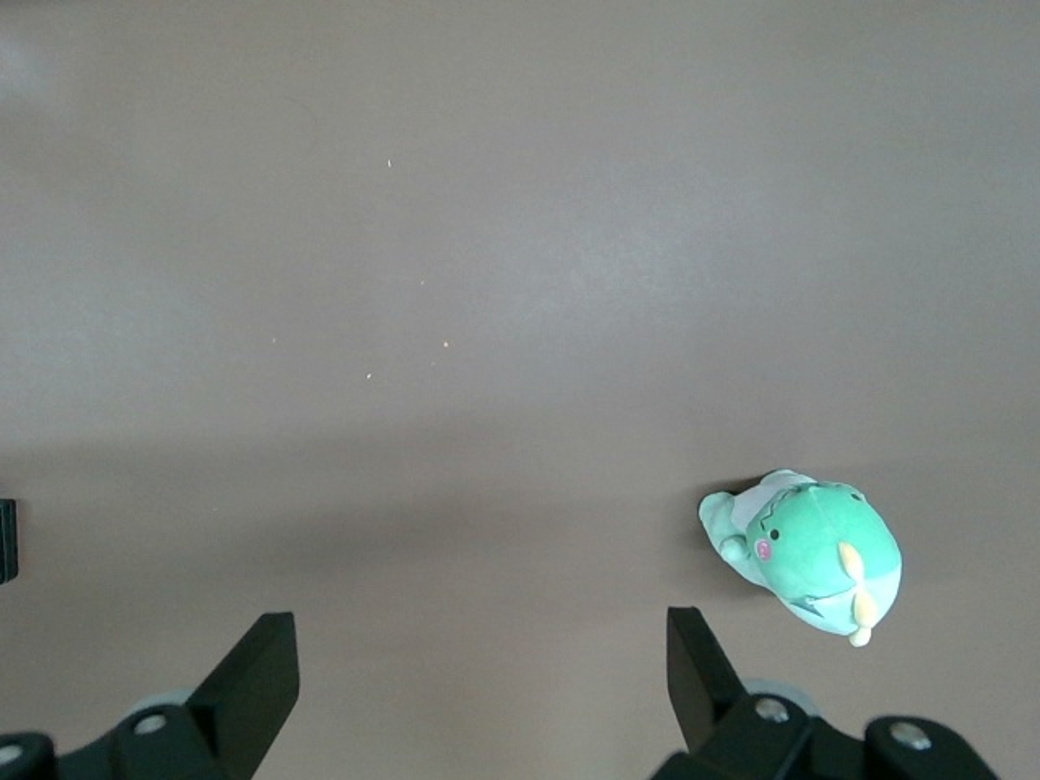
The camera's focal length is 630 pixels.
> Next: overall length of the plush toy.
14.5 cm.
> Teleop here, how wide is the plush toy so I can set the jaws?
9.8 cm.
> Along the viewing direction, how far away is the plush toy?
45.3 cm.
